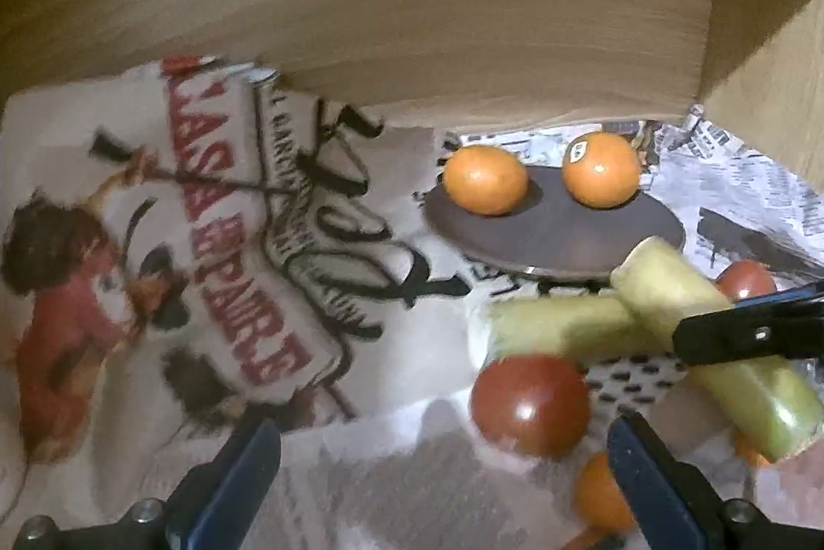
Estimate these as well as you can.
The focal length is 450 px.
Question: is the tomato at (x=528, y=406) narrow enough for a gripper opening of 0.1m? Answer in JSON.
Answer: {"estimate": true}

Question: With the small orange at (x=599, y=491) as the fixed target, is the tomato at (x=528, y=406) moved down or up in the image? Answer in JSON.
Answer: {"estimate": "down"}

